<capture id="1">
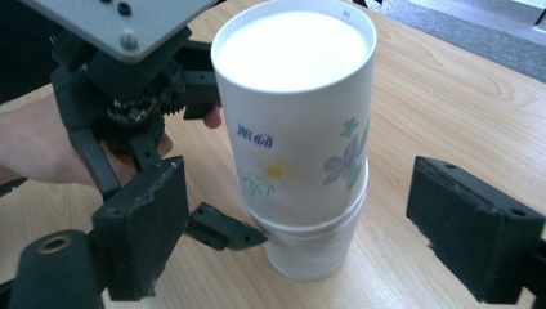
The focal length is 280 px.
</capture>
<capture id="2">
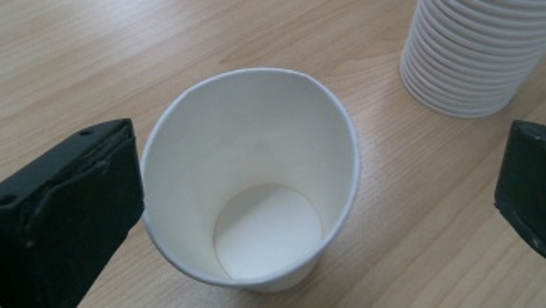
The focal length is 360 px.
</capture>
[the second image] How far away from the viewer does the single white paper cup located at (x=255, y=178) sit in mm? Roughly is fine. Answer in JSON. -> {"answer_mm": 188}
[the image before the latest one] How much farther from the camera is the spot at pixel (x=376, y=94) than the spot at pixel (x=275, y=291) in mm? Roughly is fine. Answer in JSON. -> {"answer_mm": 107}
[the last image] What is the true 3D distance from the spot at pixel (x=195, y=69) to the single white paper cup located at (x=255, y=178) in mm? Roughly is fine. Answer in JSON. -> {"answer_mm": 99}
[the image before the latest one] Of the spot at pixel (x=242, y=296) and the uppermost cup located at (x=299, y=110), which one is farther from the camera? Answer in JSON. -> {"answer": "spot at pixel (x=242, y=296)"}
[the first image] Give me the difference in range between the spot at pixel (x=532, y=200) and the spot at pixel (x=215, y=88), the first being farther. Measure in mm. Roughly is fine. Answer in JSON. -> {"answer_mm": 67}
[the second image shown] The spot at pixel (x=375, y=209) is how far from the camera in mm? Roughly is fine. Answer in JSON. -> {"answer_mm": 184}
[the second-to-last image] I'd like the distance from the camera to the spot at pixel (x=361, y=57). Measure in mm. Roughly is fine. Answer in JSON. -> {"answer_mm": 91}
